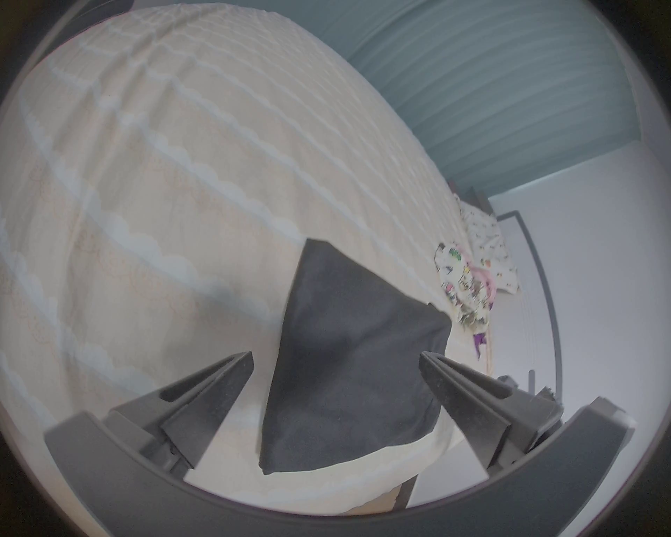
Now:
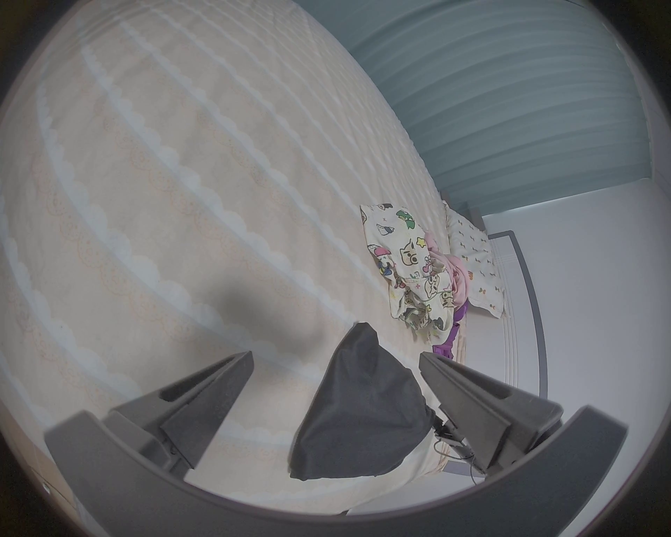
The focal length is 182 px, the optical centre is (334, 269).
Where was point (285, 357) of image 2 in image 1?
hidden
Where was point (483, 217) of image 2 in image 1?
[489, 199]
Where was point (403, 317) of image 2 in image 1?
[461, 321]
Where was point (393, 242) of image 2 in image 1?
[454, 278]
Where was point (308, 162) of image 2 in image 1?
[414, 247]
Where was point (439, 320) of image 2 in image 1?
[482, 318]
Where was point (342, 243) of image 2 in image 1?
[435, 293]
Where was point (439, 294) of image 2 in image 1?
[481, 302]
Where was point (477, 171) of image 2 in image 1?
[480, 158]
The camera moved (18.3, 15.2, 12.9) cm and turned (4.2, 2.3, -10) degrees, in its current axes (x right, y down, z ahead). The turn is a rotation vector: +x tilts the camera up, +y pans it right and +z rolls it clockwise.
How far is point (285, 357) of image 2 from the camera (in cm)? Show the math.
Same point in image 1: hidden, so can't triangulate
Estimated depth ≈ 15.7 cm
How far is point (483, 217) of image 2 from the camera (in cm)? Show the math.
Same point in image 1: (489, 199)
Lens distortion: too large to triangulate
Estimated depth ≈ 128.3 cm
